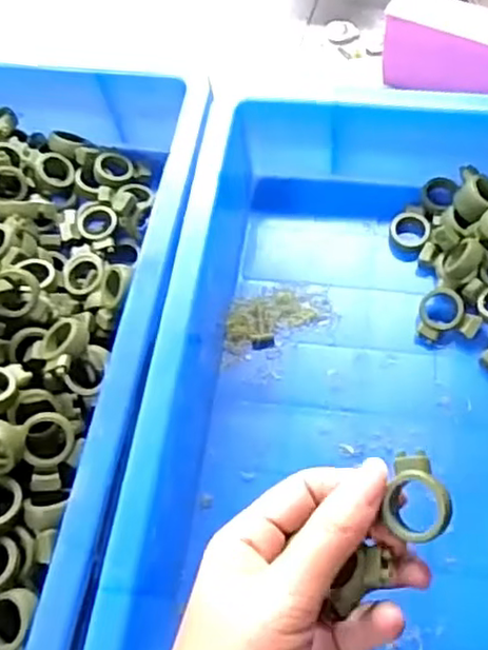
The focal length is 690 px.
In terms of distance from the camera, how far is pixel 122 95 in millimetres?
465

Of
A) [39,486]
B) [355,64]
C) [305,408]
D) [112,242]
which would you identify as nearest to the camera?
[39,486]

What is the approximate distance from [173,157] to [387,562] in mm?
260

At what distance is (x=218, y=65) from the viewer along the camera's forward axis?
1.802 ft

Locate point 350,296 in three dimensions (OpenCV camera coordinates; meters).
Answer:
(0.069, -0.019, 0.442)

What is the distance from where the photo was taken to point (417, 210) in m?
0.45

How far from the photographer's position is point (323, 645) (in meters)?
0.29

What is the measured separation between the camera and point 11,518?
0.35 m

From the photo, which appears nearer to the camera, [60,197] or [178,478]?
[178,478]

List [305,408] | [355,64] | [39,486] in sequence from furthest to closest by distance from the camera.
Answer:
[355,64] > [305,408] > [39,486]

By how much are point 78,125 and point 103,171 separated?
0.05 metres

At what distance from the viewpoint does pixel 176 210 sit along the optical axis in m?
0.40

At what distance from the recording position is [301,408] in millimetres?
419

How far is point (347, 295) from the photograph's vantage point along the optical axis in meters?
0.44

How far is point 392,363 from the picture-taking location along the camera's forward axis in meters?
0.42

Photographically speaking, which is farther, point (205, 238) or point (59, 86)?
point (59, 86)

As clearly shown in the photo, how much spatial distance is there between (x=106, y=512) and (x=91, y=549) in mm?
17

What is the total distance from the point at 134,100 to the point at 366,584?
34.2 centimetres

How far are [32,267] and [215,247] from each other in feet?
0.35

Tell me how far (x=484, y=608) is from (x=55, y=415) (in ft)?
0.80

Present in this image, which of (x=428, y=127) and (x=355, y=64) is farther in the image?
(x=355, y=64)

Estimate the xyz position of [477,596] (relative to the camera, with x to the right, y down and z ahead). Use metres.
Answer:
(0.123, 0.142, 0.363)

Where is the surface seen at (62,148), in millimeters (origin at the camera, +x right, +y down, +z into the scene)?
(-124, -123, 479)
